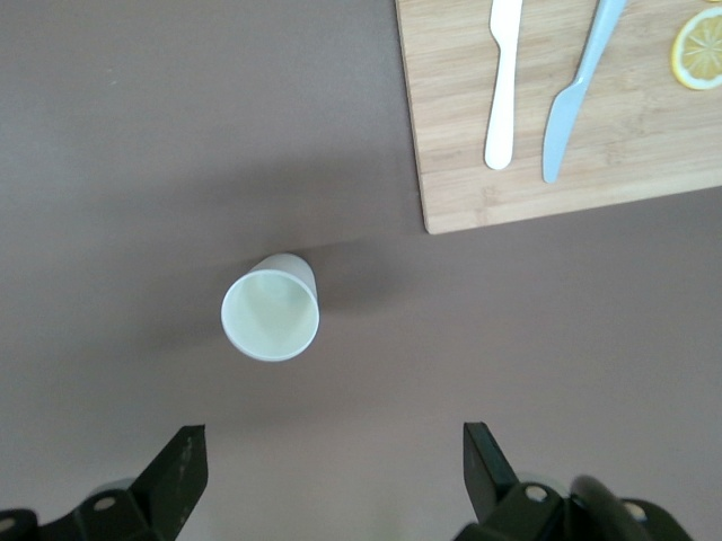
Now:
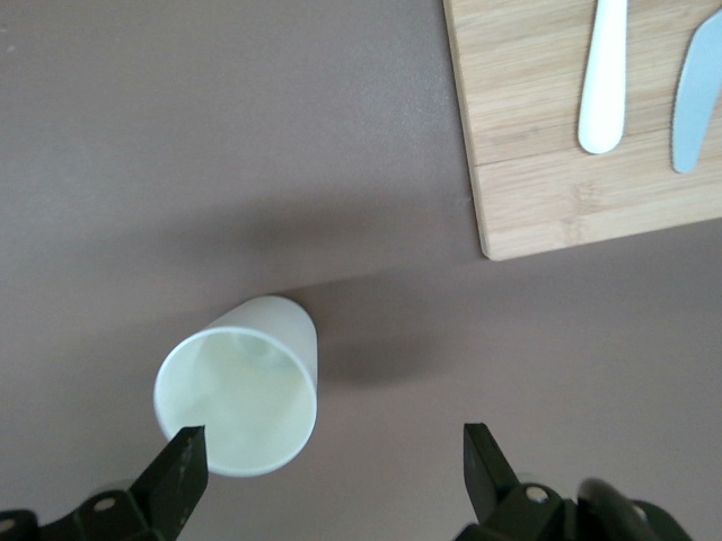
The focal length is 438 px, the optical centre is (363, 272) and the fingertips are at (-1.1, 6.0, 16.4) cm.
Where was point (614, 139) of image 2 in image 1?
[507, 160]
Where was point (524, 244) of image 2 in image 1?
[451, 224]
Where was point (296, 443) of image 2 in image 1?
[306, 340]
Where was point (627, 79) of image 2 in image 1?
[515, 123]
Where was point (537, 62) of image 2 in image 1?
[461, 110]
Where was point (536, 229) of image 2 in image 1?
[458, 215]
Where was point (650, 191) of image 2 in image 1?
[529, 193]
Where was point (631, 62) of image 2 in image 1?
[517, 113]
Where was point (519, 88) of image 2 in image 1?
[449, 126]
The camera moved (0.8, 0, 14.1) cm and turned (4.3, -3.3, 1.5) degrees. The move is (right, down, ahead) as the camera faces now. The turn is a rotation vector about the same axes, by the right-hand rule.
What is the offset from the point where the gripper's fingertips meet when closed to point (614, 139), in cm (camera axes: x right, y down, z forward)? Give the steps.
Match in image 1: (507, 160)
Lens distortion: small
With the camera's turn undone = (507, 160) rotated by (-4.3, 3.3, -1.5) degrees = (530, 188)
Disparity in x = 530 - 614 = -84 px
Pixels from centre = 530 - 363 = 167 px
Depth = (focal length × move right - pixels from centre × move ahead) / disparity = (438 × 0.8 - 167 × 14.1) / (-84) = (350.4 - 2354.7) / (-84) = -2004.3 / (-84) = 23.9 cm
Right of the camera ≈ 13.9 cm
Down from the camera ≈ -7.3 cm
From the fingertips = (right, down, depth) - fingertips = (13.9, -7.3, 23.9) - (-1.1, 6.0, 16.4) = (15.0, -13.3, 7.5) cm
Would the fingertips close on that exact spot? no
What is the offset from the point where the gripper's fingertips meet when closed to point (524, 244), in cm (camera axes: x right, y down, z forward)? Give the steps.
Match in image 1: (451, 224)
Lens distortion: small
With the camera's turn undone = (451, 224) rotated by (-4.3, 3.3, -1.5) degrees = (476, 254)
Disparity in x = 476 - 524 = -48 px
Pixels from centre = 476 - 363 = 113 px
Depth = (focal length × move right - pixels from centre × move ahead) / disparity = (438 × 0.8 - 113 × 14.1) / (-48) = (350.4 - 1593.3) / (-48) = -1242.9 / (-48) = 25.9 cm
Right of the camera = (x - centre x) × depth / focal length = (524 - 363) × 25.9 / 438 = 9.5 cm
Down from the camera = (y - centre y) × depth / focal length = (244 - 272) × 25.9 / 438 = -1.7 cm
From the fingertips = (right, down, depth) - fingertips = (9.5, -1.7, 25.9) - (-1.1, 6.0, 16.4) = (10.6, -7.7, 9.5) cm
Would the fingertips close on that exact spot? no
